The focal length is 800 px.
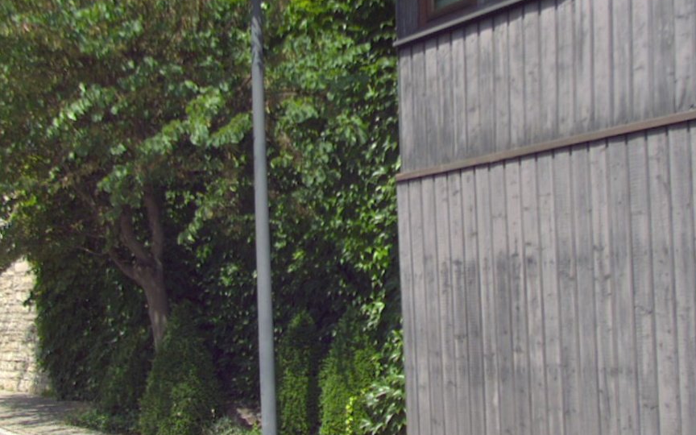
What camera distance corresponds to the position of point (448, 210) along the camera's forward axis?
6.12 meters

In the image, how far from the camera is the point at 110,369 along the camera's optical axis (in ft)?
33.2

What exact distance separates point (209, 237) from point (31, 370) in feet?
17.2

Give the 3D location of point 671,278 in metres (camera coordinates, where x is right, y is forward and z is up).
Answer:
(1.94, 4.96, -0.37)

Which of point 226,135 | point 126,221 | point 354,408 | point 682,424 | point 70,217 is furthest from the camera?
point 70,217

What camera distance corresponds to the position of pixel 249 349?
1040 cm

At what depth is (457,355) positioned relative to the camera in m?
5.88

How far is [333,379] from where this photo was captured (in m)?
8.38

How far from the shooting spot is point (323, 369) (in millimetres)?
8924

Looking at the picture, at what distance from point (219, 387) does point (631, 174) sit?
5300mm

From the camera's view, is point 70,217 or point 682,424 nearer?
point 682,424

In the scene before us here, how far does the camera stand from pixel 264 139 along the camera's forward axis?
9.05 meters

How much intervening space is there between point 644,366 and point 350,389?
372 centimetres

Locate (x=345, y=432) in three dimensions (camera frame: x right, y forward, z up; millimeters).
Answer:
(-26, 8077, -2141)

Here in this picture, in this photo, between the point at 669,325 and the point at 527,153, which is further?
the point at 527,153

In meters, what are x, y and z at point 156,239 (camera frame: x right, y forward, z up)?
(-2.67, 11.08, -0.30)

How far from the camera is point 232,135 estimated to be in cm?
732

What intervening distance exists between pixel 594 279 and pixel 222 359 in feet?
21.1

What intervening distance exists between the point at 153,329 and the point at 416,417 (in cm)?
410

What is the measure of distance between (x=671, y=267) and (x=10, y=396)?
40.0ft

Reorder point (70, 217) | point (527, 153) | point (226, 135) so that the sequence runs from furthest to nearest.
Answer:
1. point (70, 217)
2. point (226, 135)
3. point (527, 153)

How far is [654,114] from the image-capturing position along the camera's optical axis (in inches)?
203

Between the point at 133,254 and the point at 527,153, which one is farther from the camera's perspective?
the point at 133,254
